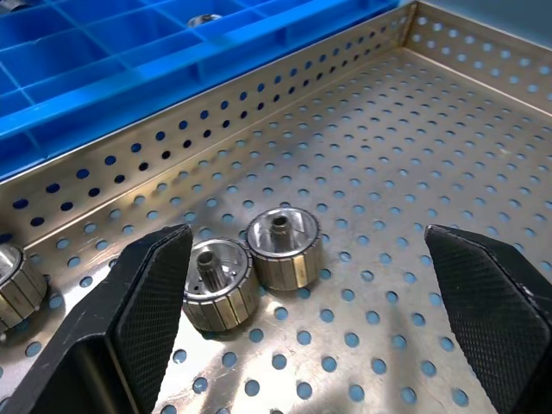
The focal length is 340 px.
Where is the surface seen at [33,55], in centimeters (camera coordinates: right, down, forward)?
(-15.9, -10.1, 22.0)

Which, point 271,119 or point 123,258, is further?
point 271,119

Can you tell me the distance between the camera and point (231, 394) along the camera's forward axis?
13.6 cm

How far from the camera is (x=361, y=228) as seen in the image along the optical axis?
0.189m

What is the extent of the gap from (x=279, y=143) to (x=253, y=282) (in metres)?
0.114

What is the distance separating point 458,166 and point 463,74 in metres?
0.118

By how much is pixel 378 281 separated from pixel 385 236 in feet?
0.094

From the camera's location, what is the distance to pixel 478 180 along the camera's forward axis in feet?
0.699

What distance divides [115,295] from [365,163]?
18.8 centimetres

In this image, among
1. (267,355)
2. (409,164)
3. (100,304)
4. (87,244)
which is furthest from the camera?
(409,164)

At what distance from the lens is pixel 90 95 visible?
0.160 m

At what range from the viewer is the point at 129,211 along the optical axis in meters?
0.192

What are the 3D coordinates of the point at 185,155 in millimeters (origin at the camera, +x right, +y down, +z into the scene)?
(-56, -34, 215)

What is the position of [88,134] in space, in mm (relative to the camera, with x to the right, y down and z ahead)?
(-92, -37, 167)

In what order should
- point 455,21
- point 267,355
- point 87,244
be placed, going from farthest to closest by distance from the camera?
point 455,21 → point 87,244 → point 267,355

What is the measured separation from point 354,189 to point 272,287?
0.279ft

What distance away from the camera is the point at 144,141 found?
0.187 metres

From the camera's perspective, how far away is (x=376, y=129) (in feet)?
0.795

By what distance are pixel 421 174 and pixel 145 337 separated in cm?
19.7

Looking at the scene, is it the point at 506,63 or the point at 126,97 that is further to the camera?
the point at 506,63

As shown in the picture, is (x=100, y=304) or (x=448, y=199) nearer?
(x=100, y=304)

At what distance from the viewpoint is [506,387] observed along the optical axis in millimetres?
66

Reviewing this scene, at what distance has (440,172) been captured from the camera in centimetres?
21.7
